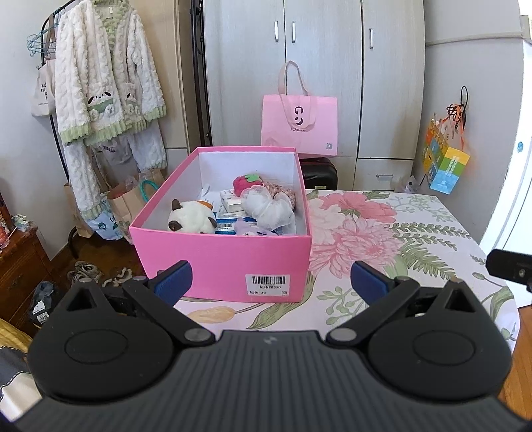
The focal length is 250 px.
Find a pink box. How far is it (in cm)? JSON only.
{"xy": [213, 253], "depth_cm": 24.7}
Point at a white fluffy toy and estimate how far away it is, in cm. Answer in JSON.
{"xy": [267, 206], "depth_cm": 37.6}
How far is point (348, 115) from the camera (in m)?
1.040
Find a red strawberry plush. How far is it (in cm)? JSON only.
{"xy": [248, 183], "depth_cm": 43.0}
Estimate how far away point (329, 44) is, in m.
0.878
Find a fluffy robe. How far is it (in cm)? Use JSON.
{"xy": [106, 83], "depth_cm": 71.3}
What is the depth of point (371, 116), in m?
1.035
